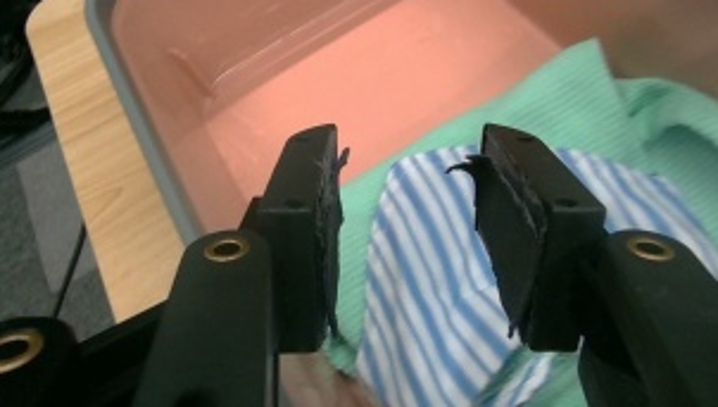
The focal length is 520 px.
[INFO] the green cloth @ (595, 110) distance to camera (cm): 21
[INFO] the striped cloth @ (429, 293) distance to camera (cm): 19
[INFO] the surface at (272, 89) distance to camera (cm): 28
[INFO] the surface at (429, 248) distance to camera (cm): 19
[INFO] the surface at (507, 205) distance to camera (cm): 9
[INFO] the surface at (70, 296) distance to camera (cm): 105
